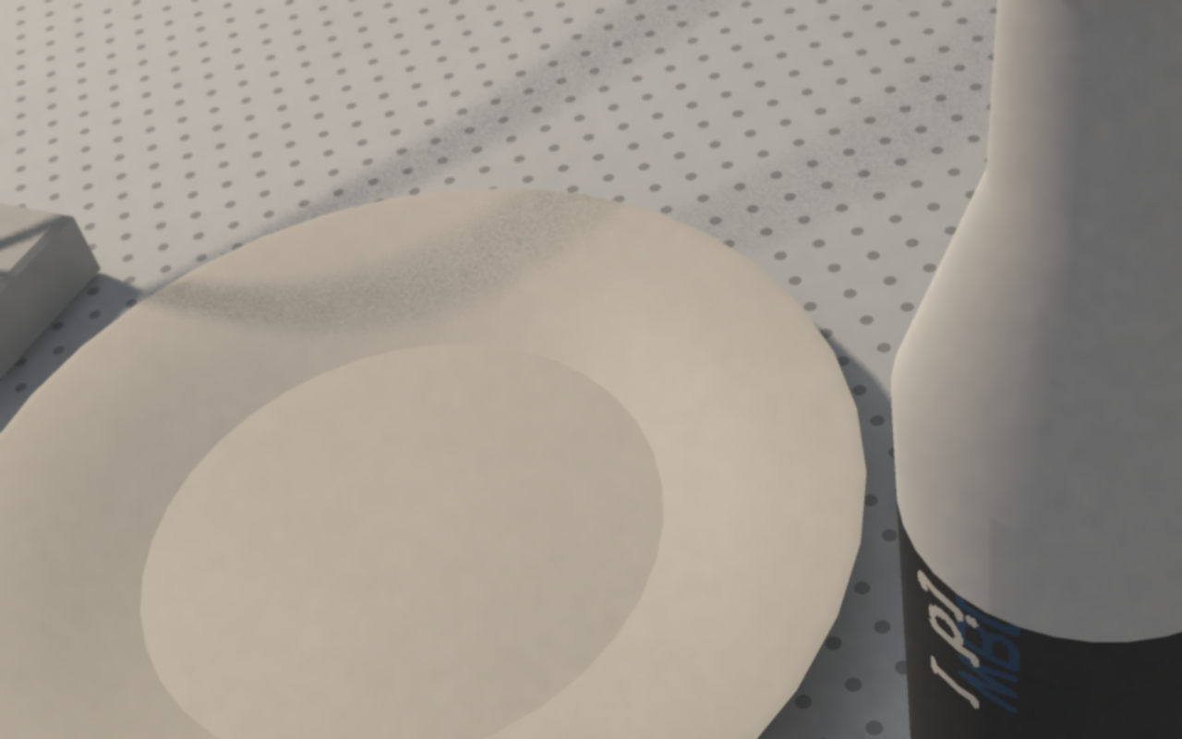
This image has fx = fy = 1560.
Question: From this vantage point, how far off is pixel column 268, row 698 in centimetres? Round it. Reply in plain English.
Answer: Pixel column 268, row 698 sits about 38 centimetres away.

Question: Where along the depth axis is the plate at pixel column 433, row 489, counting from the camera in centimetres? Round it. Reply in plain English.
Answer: That's 42 centimetres.

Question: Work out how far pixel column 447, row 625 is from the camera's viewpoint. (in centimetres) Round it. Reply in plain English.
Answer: The depth is 39 centimetres.

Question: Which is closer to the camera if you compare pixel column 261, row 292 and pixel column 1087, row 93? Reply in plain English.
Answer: Pixel column 1087, row 93.

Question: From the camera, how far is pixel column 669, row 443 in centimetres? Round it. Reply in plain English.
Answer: Roughly 42 centimetres from the viewpoint.

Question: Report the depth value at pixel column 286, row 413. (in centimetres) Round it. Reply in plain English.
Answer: 45 centimetres, roughly.

